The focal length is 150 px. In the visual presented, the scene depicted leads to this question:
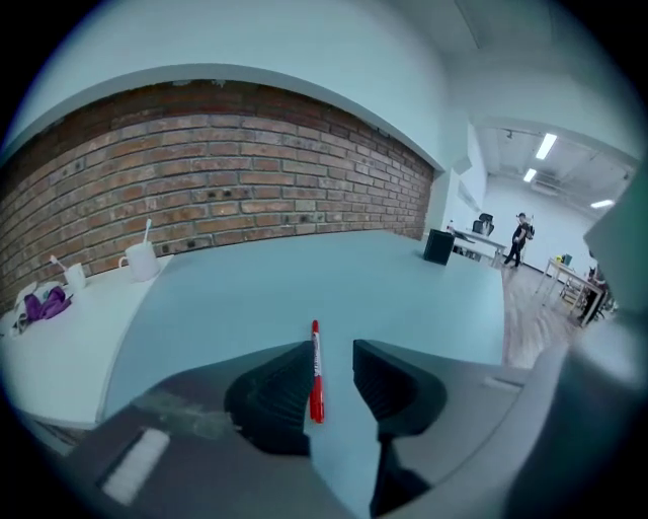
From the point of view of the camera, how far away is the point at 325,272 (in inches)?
15.61

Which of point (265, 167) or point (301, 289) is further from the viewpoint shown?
point (265, 167)

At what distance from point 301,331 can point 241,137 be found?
676 mm

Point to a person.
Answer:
(522, 236)

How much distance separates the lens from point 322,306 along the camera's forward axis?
27.1cm

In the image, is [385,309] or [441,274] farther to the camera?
[441,274]

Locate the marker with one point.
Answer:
(317,380)

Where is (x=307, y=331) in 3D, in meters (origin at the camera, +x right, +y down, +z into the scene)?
(-0.030, 0.101, 0.214)

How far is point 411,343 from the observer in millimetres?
198

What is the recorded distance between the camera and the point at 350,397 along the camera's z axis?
0.427 feet

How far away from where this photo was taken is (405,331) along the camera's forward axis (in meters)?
0.218

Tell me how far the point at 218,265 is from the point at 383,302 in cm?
44.6

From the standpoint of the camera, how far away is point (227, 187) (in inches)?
18.88

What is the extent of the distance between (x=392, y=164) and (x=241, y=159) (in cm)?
94.0

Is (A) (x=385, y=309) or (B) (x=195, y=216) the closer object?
(A) (x=385, y=309)

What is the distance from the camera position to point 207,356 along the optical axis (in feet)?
0.495

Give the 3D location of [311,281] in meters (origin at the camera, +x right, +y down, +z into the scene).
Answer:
(-0.037, 0.041, 0.350)

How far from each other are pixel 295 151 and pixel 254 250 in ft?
1.497

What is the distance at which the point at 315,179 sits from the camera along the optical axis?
26.29 inches
